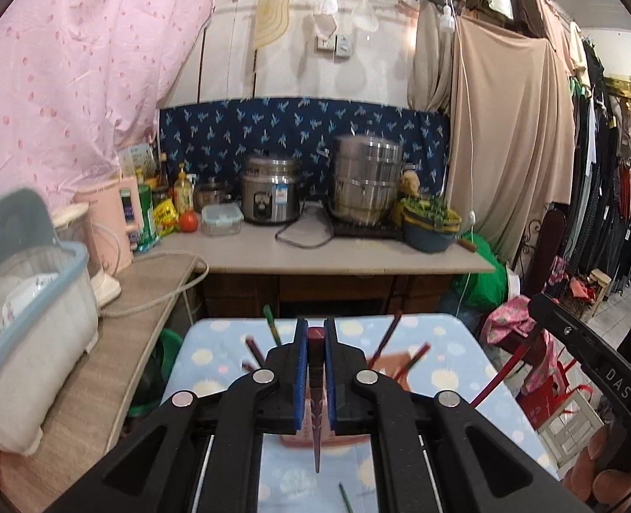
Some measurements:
* **lens-to-spot at pixel (396, 115) distance:** 1123 millimetres
* **camera-to-spot at pixel (496, 64) distance:** 832 millimetres
* **3D dist the spot at pixel (384, 399) to the spot at pixel (413, 51):** 1587 millimetres
* **sensor-to-spot at pixel (384, 399) distance:** 67 millimetres
* **the spot at pixel (305, 468) or the spot at pixel (137, 328) in front:** The spot at pixel (305, 468)
* **the spot at pixel (480, 282) depth (from camera):** 992 millimetres
* **depth to the spot at pixel (413, 51):** 1040 millimetres
